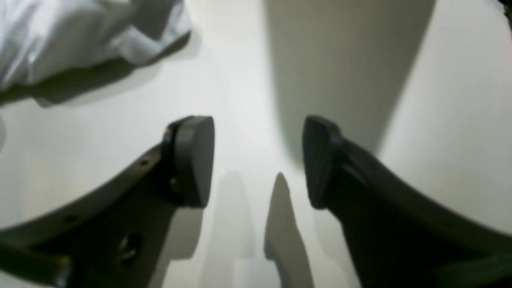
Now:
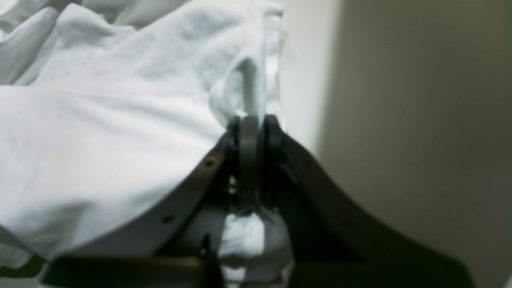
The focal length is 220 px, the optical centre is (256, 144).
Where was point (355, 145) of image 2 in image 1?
[289, 11]
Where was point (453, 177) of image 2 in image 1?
[357, 18]
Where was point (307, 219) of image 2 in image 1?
on the gripper
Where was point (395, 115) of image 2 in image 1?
out of view
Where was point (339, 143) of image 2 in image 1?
[277, 11]
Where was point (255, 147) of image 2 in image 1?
moved
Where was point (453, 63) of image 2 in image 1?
out of view
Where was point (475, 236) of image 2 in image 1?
[379, 50]
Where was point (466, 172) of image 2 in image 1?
[364, 14]
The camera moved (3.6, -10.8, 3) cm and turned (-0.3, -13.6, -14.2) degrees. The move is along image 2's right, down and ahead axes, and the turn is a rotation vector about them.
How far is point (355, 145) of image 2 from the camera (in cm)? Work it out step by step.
In image 1: (289, 11)
Lens distortion: small
Without the rotation = (289, 11) rotated by (0.3, 13.6, 14.2) degrees = (381, 18)
Parallax in y = 18 − 145 = -127 px
Pixels from centre = 18 − 144 = -126 px
Depth = (focal length × move down − pixels from centre × move ahead) / parallax = (220 × (-10.8) − (-126) × 3) / (-127) = (-2376 − (-378)) / (-127) = -1998 / (-127) = 15.7 cm
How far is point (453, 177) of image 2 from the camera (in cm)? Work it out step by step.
In image 1: (357, 18)
Lens distortion: small
Without the rotation = (357, 18) rotated by (0.3, 13.6, 14.2) degrees = (465, 35)
Parallax in y = 35 − 177 = -142 px
Pixels from centre = 35 − 144 = -109 px
Depth = (focal length × move down − pixels from centre × move ahead) / parallax = (220 × (-10.8) − (-109) × 3) / (-142) = (-2376 − (-327)) / (-142) = -2049 / (-142) = 14.4 cm
